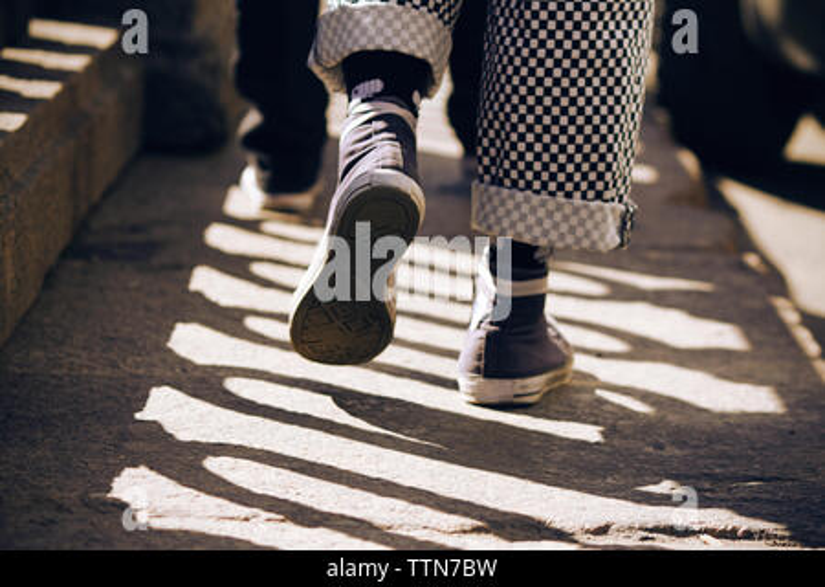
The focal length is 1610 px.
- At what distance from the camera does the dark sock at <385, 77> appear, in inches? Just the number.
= 60.4
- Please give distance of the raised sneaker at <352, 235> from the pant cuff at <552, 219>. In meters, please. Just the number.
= 0.203
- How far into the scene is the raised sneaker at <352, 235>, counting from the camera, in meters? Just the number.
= 1.465
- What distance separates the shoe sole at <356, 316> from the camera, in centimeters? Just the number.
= 148.6
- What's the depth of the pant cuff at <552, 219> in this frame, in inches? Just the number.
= 60.6
